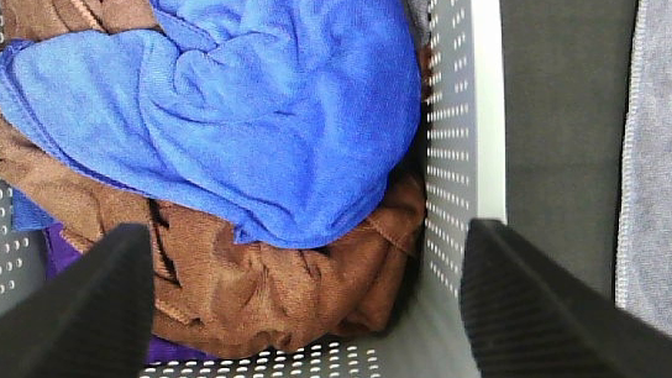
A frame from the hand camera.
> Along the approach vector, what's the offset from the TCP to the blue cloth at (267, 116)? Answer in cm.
21.3 cm
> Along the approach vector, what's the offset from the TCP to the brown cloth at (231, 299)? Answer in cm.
16.8 cm
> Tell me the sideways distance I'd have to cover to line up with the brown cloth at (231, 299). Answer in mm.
Left: 37 mm
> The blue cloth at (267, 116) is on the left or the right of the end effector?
Left
